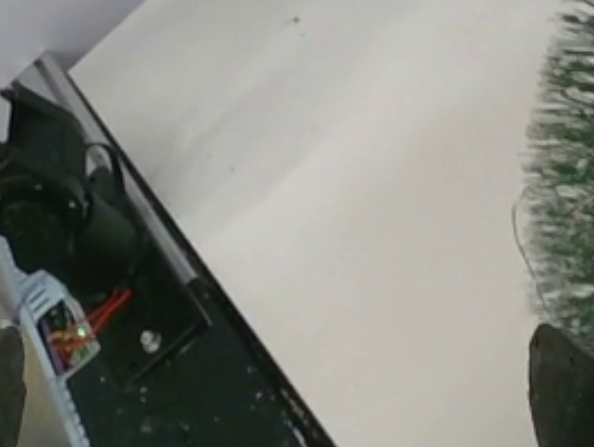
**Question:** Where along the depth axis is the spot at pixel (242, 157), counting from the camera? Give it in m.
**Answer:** 0.634m

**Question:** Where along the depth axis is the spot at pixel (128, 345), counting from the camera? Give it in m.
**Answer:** 0.580m

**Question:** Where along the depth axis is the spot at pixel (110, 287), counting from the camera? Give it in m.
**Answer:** 0.598m

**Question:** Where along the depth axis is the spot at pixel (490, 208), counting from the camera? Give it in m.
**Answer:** 0.504m

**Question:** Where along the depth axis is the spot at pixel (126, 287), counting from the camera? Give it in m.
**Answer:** 0.600m

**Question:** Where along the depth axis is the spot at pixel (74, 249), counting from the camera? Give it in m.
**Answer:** 0.555m

